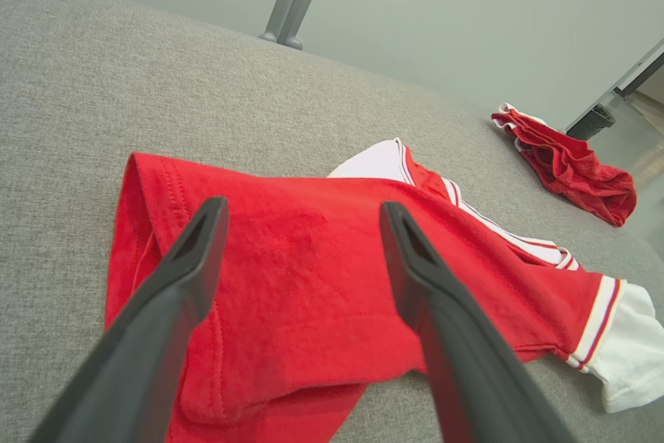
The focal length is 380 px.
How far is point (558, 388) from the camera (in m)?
0.26
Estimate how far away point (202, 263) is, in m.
0.08
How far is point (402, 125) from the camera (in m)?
0.39
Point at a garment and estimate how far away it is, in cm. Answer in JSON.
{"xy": [301, 338], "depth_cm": 15.1}
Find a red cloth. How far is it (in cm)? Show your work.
Position in the image: (591, 183)
Opposite edges: (548, 189), (575, 139)
Apparent size = √((575 − 548)² + (189 − 139)²) = 57 px
True size ≈ 6.3 cm
Distance from the camera = focal length × true size ÷ apparent size = 380 × 6.3 ÷ 57 = 42.0 cm
